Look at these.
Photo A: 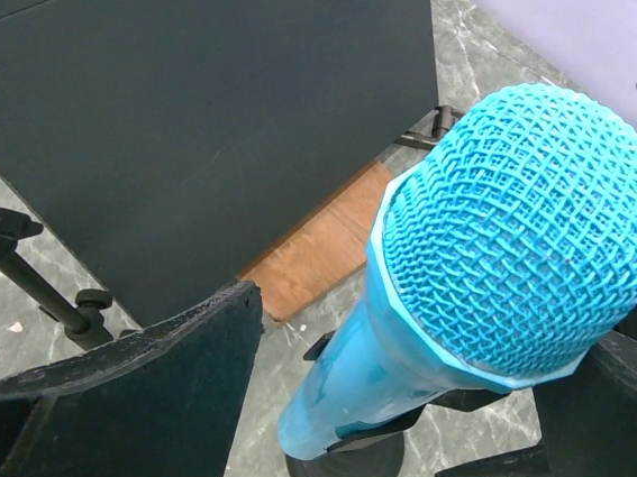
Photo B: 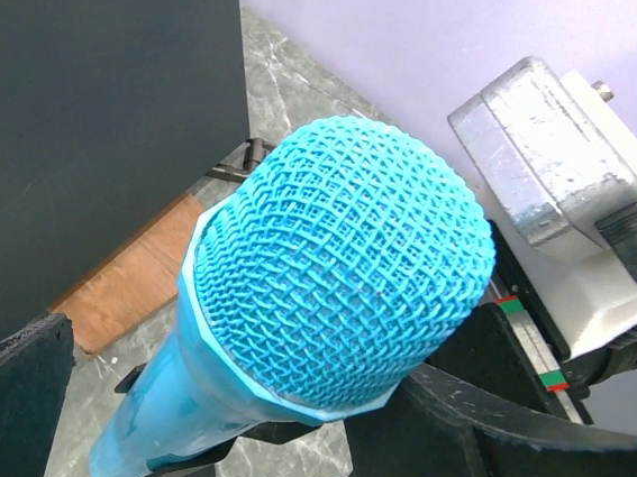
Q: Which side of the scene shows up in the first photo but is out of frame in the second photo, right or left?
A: left
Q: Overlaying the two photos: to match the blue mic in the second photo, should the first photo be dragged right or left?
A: left
